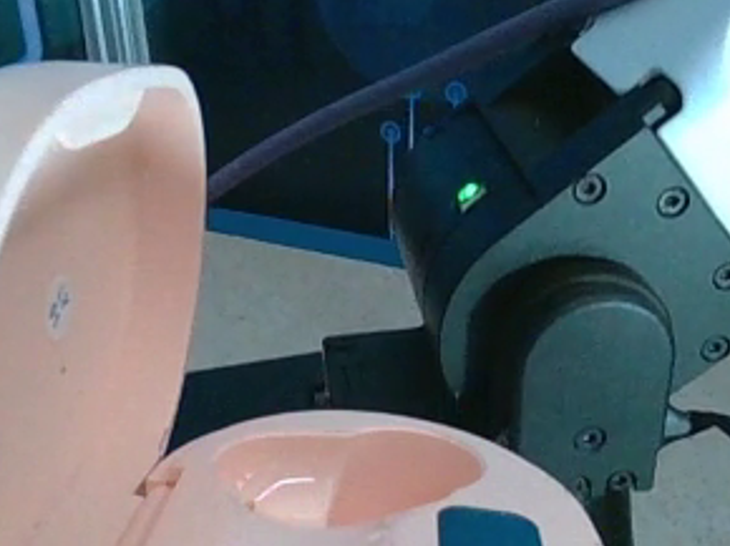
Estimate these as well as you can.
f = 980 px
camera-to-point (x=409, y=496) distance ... 9.4 centimeters
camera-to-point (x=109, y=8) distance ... 82.1 centimeters
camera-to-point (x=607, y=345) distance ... 18.7 centimeters
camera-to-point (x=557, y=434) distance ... 19.7 centimeters
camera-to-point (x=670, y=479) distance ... 55.0 centimeters
